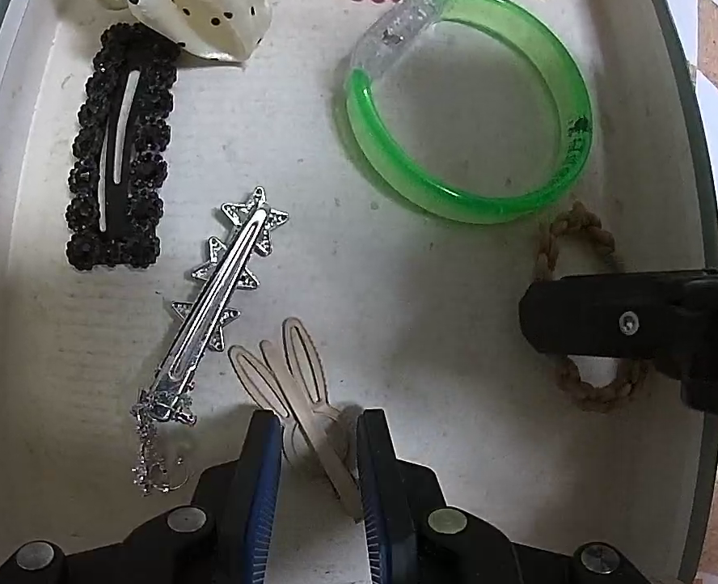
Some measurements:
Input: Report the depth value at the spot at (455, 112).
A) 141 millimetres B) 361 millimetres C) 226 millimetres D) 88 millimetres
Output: A
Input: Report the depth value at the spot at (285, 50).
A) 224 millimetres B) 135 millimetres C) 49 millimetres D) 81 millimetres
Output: B
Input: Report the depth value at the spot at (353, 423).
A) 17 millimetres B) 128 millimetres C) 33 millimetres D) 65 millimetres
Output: B
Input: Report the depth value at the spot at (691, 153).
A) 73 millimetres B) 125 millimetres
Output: B
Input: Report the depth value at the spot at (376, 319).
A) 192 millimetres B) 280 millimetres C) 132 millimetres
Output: C
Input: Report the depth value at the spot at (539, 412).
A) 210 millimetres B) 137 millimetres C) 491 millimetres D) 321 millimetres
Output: B
